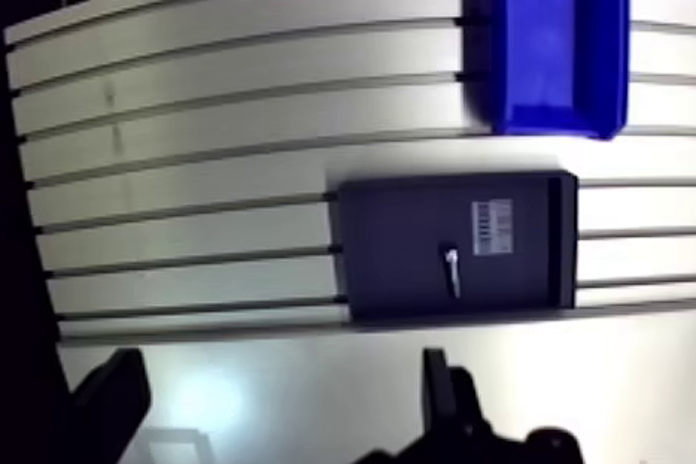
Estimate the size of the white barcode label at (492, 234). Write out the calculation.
Real size ≈ 5.0 cm
Edge pixels: (491, 201), (493, 254)
Size in the image = √((493 − 491)² + (254 − 201)²) = 53 px
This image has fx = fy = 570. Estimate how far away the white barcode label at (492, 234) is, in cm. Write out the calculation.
Distance = focal length × real size / size in the image = 570 × 5.0 / 53 = 53.8 cm
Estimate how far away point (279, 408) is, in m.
0.576
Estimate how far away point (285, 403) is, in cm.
57.4
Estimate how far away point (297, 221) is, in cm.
52.0
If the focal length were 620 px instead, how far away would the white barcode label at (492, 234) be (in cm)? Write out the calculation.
Distance = focal length × real size / size in the image = 620 × 5.0 / 53 = 58.5 cm
